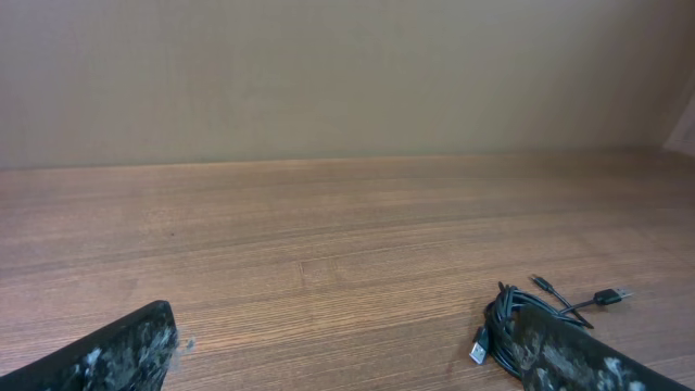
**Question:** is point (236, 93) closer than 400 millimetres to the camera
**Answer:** no

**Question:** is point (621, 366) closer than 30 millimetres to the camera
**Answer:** no

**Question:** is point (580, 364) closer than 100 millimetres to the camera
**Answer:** yes

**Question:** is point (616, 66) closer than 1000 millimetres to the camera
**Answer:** yes

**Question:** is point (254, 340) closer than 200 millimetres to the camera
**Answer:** no

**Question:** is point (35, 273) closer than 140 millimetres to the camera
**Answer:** no

